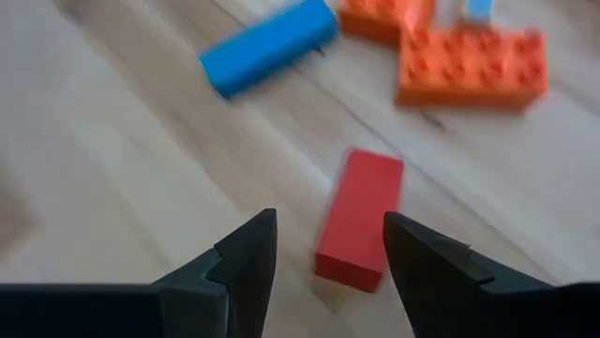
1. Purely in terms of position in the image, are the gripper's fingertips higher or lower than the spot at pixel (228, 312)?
Higher
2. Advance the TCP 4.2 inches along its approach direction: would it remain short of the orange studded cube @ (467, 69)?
No
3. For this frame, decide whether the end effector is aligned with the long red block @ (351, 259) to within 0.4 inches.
No
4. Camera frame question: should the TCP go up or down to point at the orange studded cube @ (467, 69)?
Up
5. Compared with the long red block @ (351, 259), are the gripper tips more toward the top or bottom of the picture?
Top
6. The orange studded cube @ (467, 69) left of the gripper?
No
